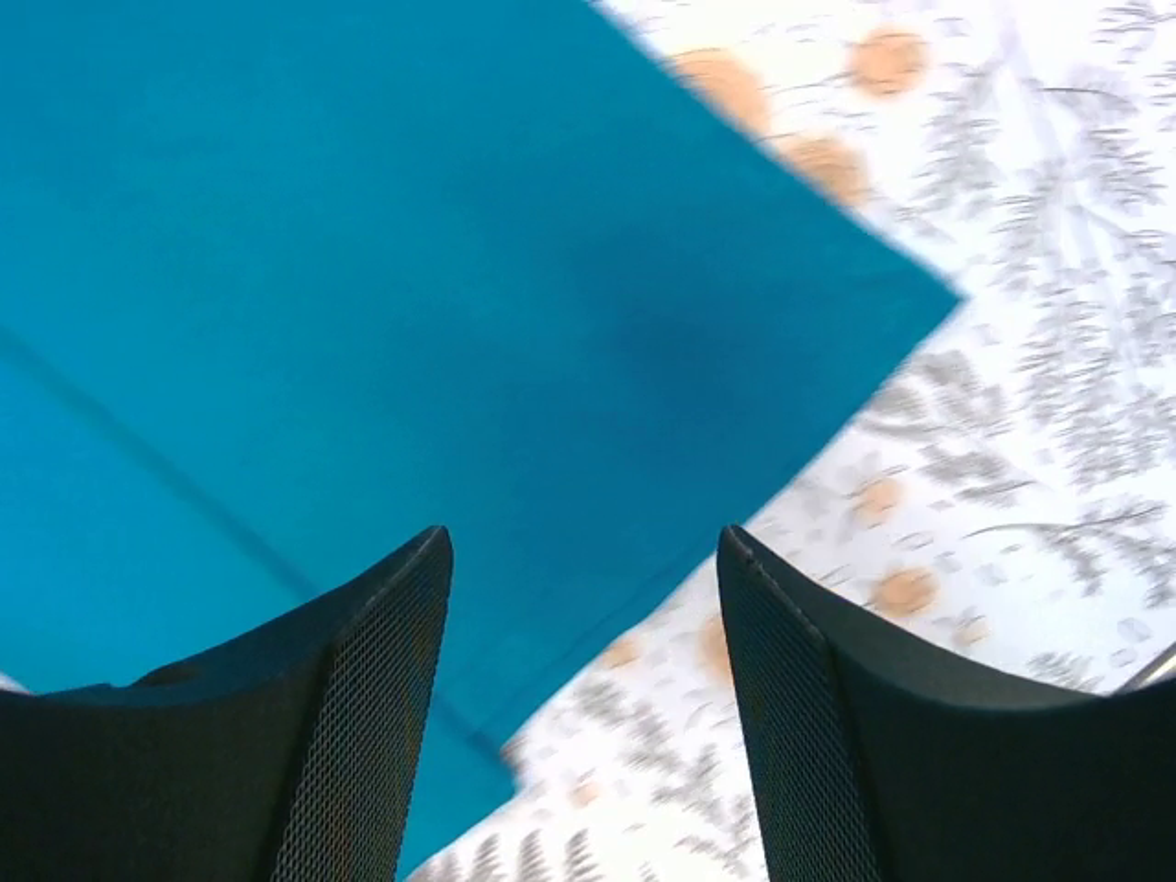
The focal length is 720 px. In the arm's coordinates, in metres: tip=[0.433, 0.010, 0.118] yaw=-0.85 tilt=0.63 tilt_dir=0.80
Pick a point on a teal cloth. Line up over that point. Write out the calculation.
Teal cloth: at (377, 271)
Spot straight below the gripper: (602, 433)
Gap right in the image: about -0.075 m
Gap up in the image: about 0.054 m
Image right, in the arm's axes = (cos(yaw), sin(yaw)) = (cos(-0.85), sin(-0.85)) = (0.660, -0.751)
Image up, in the arm's axes = (-sin(yaw), cos(yaw)) = (0.751, 0.660)
Move = gap right * image right + gap up * image up = -0.075 * (0.660, -0.751) + 0.054 * (0.751, 0.660) = (-0.009, 0.092) m
Goal = tip + move = (0.433, 0.010) + (-0.009, 0.092) = (0.424, 0.102) m
Length of the move = sqrt((-0.009)^2 + 0.092^2) = 0.092 m
Lined up to begin with (within 0.02 m)? 0.092 >= 0.02, so no
